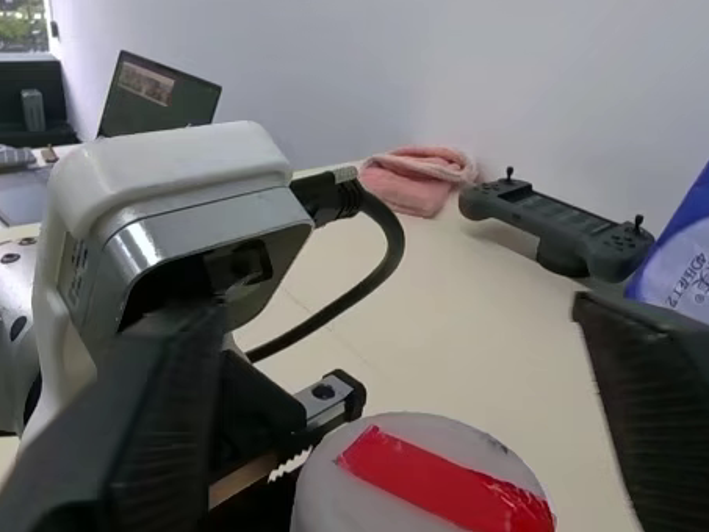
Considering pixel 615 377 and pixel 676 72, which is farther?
pixel 676 72

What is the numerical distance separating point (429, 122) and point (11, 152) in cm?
74.7

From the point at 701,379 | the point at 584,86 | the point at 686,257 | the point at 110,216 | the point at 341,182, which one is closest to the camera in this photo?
the point at 701,379

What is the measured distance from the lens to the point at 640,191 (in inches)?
27.97

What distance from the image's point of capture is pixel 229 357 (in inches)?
6.00

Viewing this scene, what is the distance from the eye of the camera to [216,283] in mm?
120

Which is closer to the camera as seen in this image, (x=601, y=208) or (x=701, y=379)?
(x=701, y=379)

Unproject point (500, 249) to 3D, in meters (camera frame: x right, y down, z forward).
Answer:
(0.169, -0.019, 0.725)

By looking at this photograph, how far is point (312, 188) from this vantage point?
150 millimetres

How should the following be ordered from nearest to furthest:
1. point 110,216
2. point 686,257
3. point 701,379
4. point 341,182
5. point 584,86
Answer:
point 701,379
point 110,216
point 341,182
point 686,257
point 584,86

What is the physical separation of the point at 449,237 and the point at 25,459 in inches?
27.27

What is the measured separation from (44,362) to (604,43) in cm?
71.8

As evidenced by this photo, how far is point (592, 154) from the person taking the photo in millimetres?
744

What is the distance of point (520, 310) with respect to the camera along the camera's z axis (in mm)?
610

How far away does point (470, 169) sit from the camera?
863 mm

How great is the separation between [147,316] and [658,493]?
2.84 inches

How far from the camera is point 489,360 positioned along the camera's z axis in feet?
1.75

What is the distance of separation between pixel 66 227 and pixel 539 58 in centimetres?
75.4

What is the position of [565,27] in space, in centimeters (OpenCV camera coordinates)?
(25.0, -28.3, 72.9)

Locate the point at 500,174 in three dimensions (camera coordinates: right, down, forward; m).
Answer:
(0.199, -0.126, 0.850)

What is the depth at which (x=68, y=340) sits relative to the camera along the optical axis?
130 mm

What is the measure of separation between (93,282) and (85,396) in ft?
0.15

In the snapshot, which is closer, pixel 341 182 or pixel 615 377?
pixel 615 377
